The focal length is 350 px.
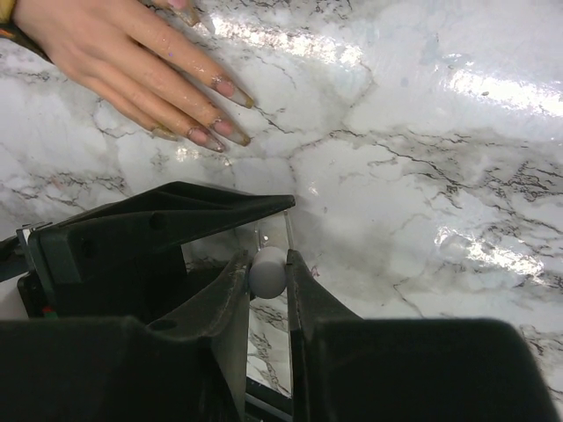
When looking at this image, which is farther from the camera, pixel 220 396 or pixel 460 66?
pixel 460 66

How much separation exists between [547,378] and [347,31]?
0.223 metres

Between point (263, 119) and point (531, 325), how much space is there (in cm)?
19.3

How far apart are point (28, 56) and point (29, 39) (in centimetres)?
5.1

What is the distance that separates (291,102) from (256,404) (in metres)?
0.232

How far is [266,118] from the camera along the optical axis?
0.677 feet

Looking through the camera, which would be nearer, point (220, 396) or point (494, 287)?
point (220, 396)

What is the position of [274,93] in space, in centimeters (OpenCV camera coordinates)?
(-0.5, -6.9, 20.1)

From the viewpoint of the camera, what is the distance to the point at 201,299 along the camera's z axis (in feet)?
0.305

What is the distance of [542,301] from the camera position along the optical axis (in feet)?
0.606

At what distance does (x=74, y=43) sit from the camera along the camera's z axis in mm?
198

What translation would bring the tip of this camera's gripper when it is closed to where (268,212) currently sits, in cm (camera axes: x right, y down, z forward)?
(-0.2, -2.0, 4.4)

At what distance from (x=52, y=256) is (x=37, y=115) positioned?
19.5 cm

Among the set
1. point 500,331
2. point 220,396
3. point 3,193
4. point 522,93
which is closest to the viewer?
point 500,331

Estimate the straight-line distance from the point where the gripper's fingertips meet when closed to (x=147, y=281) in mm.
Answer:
79

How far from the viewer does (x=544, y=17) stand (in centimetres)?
15.3

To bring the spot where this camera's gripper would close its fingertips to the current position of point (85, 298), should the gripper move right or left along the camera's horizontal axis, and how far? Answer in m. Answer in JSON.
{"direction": "left", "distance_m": 0.077}

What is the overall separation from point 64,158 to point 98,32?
0.116 meters

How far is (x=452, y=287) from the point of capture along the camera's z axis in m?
0.198

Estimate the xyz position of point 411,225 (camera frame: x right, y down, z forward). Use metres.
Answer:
(0.073, 0.007, 0.196)

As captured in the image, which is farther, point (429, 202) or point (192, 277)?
point (192, 277)

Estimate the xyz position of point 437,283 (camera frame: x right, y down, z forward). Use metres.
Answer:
(0.090, 0.041, 0.201)

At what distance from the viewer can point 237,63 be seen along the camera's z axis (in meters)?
0.203

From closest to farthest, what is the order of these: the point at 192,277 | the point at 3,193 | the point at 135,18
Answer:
1. the point at 135,18
2. the point at 192,277
3. the point at 3,193

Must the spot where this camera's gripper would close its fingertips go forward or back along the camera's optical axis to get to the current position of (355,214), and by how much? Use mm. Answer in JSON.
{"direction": "forward", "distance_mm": 56}

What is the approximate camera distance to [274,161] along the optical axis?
0.697 feet

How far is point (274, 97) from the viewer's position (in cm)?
20.1
